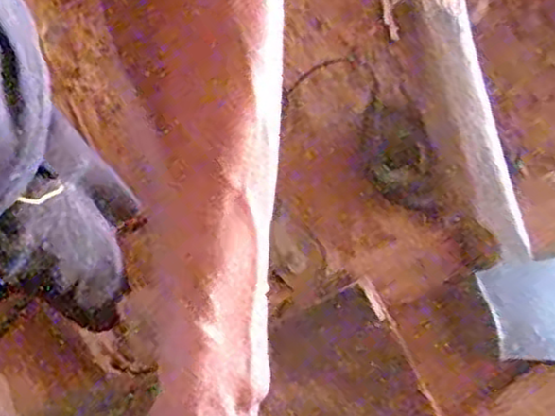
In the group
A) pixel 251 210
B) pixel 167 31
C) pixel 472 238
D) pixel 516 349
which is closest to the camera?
pixel 167 31

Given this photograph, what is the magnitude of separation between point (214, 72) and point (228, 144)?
0.031 metres

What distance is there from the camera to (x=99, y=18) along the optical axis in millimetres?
302

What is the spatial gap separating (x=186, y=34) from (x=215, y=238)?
0.287 feet

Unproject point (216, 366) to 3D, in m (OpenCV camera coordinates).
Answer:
(-0.028, 0.072, 0.336)

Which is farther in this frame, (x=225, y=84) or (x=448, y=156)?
(x=448, y=156)

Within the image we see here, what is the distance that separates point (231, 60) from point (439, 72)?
0.232 metres

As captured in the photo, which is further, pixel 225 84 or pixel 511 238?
pixel 511 238

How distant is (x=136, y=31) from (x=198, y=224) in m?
0.086

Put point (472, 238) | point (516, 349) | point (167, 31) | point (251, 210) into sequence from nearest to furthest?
point (167, 31) → point (251, 210) → point (516, 349) → point (472, 238)

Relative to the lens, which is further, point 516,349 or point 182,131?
point 516,349

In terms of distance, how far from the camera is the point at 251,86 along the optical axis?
1.014 feet

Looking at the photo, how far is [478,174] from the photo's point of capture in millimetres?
482

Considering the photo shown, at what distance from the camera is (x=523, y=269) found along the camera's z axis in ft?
1.525

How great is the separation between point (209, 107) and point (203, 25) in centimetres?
3.4

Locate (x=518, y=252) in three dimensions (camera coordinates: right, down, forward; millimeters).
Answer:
(146, 27, 471)

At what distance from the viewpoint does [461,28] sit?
50.3 cm

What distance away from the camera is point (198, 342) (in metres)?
0.331

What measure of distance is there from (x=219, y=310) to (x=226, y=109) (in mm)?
89

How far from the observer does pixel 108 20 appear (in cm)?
30.2

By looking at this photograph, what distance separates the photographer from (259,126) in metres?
0.321

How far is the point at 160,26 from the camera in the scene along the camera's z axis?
299mm

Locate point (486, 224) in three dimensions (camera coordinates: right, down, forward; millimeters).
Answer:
(129, 10, 478)
